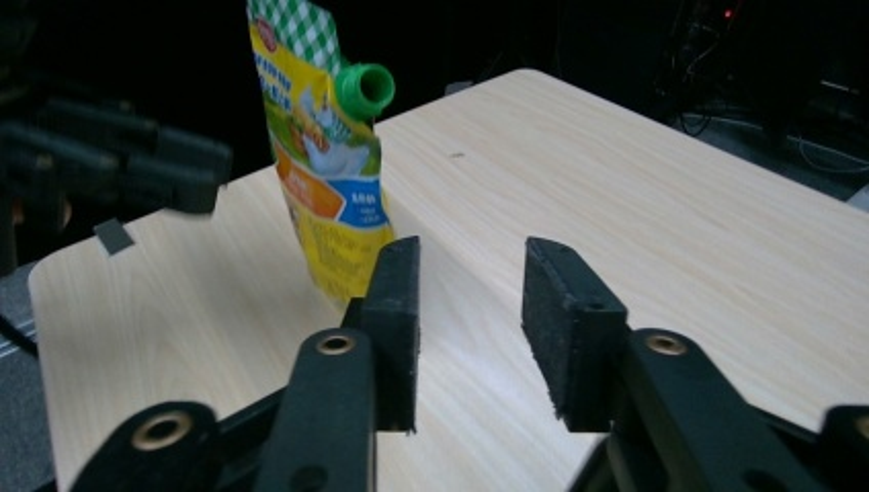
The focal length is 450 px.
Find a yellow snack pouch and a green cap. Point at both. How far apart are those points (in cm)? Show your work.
Yellow snack pouch: at (326, 97), depth ≈ 19.9 cm
Green cap: at (363, 80), depth ≈ 17.5 cm
Difference in the image plane ≈ 2.0 cm
Depth difference = 19.9 - 17.5 = 2.4 cm
Straight-line distance = √(difference in the image plane² + depth difference²) = √(2.0² + 2.4²) = 3.1 cm
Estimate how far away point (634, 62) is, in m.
1.39
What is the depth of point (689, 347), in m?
0.07
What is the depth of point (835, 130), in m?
1.65
